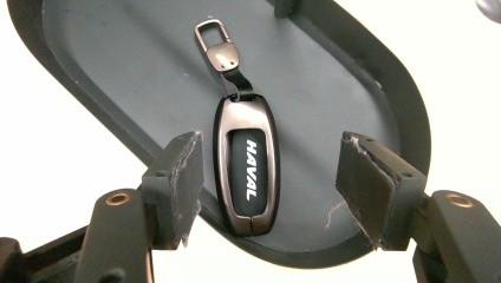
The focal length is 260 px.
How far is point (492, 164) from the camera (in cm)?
19.1
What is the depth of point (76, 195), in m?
0.167
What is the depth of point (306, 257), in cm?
16.5
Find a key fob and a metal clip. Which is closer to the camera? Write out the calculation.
Key fob: at (246, 143), depth: about 16.1 cm
Metal clip: at (221, 53), depth: about 18.2 cm
Depths: 16.1 < 18.2
Closer: key fob
